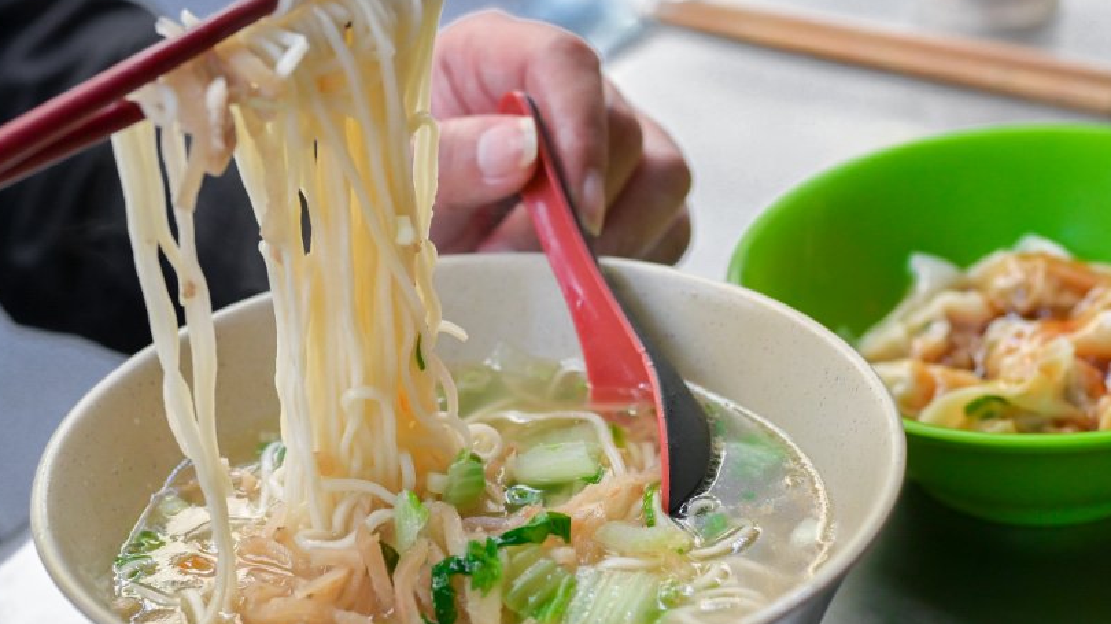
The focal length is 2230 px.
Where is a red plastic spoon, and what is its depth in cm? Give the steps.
Location: (613, 327)
Edges: (502, 102), (696, 493)
Size in the image = √((696 - 502)² + (493 - 102)²) = 436 px
True size ≈ 11.0 cm
Distance from the camera = focal length · true size / size in the image = 2230 · 11.0 / 436 = 56.3 cm
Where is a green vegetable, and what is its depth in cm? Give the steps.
Location: (484, 565)
Edges: (423, 616), (564, 513)
Size in the image = √((564 - 423)² + (616 - 513)²) = 175 px
True size ≈ 3.8 cm
Distance from the camera = focal length · true size / size in the image = 2230 · 3.8 / 175 = 48.4 cm
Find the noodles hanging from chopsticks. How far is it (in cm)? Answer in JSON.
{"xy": [331, 274], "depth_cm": 51.0}
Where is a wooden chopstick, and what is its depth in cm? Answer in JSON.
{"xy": [52, 122], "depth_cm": 42.3}
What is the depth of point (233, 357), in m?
0.559
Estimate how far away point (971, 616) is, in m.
0.550
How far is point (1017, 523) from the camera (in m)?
0.571
